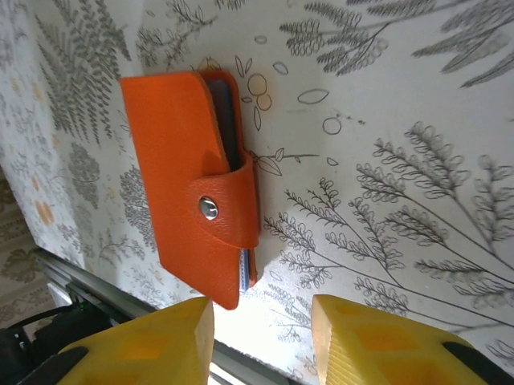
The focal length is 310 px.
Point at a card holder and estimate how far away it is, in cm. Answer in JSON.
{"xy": [186, 172], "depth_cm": 13.3}
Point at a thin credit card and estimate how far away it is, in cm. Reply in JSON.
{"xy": [220, 90], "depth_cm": 11.6}
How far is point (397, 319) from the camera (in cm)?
7.3
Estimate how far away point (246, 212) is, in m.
0.122
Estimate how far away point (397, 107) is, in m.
0.084
